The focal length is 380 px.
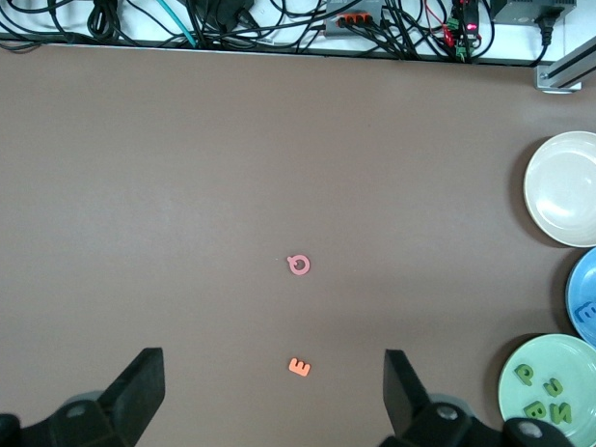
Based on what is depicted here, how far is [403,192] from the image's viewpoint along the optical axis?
0.642 metres

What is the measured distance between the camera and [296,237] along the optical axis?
24.66 inches

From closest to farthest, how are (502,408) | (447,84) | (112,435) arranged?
(112,435) → (502,408) → (447,84)

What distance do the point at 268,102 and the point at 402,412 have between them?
23.26 inches

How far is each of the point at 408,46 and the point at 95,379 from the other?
766 mm

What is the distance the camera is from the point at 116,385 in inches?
4.63

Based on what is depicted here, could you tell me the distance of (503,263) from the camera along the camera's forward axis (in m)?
0.643

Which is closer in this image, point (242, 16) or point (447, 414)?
point (447, 414)

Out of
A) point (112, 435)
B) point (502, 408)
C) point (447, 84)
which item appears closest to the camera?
point (112, 435)

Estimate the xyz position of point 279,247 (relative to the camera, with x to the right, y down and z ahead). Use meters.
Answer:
(-0.031, 0.040, 0.623)

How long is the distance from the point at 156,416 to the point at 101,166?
16.43 inches

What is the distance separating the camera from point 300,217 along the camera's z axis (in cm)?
62.9

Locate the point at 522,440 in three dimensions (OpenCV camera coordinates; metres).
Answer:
(0.055, 0.054, 0.091)

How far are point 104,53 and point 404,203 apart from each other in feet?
1.870

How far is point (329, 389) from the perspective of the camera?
2.003 feet

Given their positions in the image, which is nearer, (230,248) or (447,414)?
(447,414)

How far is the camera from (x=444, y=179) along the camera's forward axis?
64.8 cm

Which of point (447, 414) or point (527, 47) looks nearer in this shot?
point (447, 414)

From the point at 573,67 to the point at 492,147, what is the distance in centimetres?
16.6

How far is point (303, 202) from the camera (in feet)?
2.071

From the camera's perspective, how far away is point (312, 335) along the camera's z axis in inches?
24.25

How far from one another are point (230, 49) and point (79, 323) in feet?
1.718

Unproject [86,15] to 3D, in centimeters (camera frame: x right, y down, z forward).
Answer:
(-36.1, -35.4, 63.6)
